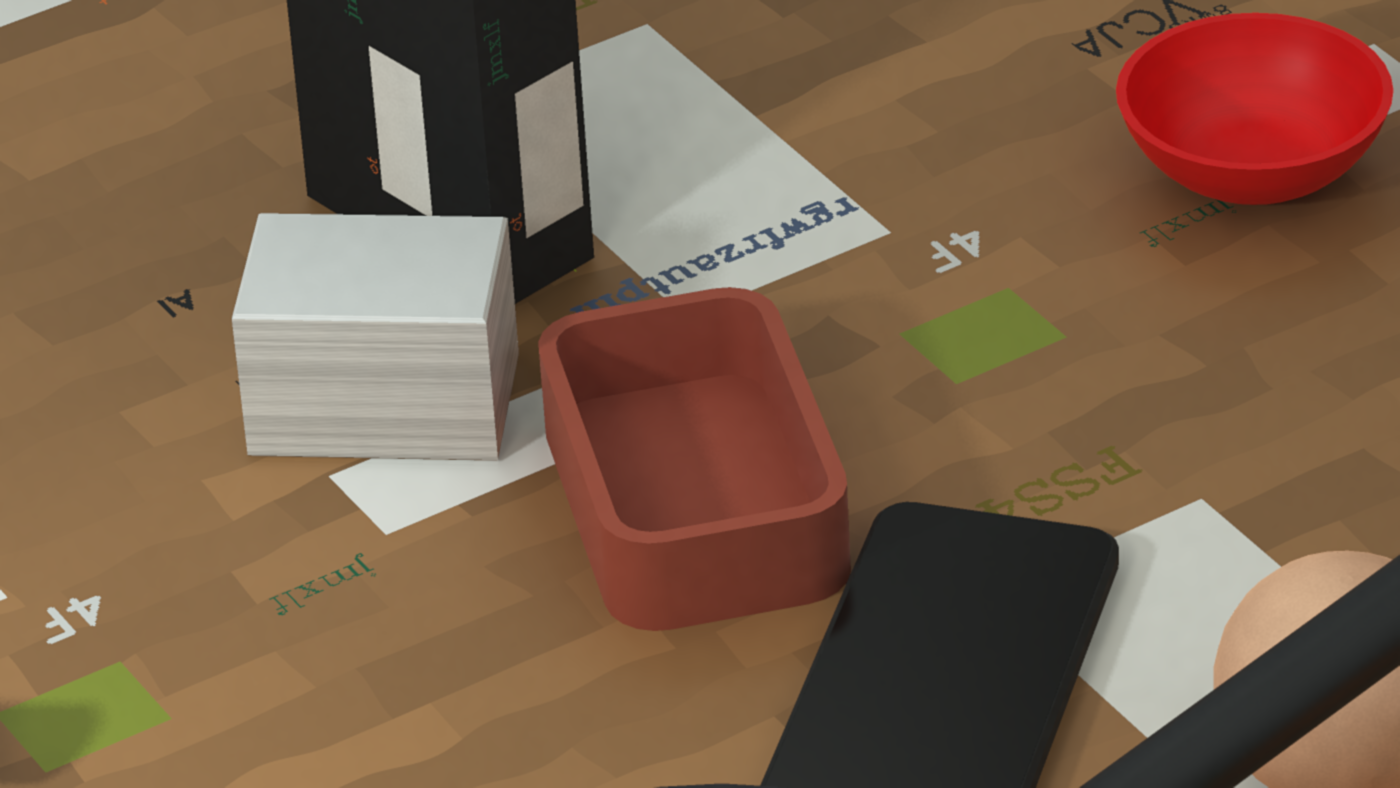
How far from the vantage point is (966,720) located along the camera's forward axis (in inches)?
64.72

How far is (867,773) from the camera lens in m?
1.63

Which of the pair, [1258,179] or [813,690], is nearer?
[813,690]

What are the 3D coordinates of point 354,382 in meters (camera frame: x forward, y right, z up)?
(1.742, -0.095, 0.003)

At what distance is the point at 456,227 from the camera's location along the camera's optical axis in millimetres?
1760

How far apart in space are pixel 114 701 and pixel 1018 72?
14.80 inches

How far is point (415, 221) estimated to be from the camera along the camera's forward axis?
69.42 inches

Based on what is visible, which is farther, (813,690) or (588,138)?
(588,138)

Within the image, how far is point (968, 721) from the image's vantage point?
1643 mm

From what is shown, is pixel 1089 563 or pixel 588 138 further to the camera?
pixel 588 138

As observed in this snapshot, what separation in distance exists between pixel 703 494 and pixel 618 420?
42mm

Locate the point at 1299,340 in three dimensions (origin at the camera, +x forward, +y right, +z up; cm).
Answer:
(178.2, 16.9, 1.5)

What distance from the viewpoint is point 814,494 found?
172.0cm

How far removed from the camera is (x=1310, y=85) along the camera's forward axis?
6.104 ft

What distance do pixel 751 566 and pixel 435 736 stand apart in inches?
3.83

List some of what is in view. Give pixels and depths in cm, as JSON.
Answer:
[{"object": "bowl", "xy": [1254, 104], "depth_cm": 186.5}, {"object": "tray", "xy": [694, 459], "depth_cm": 174.6}]

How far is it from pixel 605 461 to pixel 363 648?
0.321 ft

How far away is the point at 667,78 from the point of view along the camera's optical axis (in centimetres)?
190.2
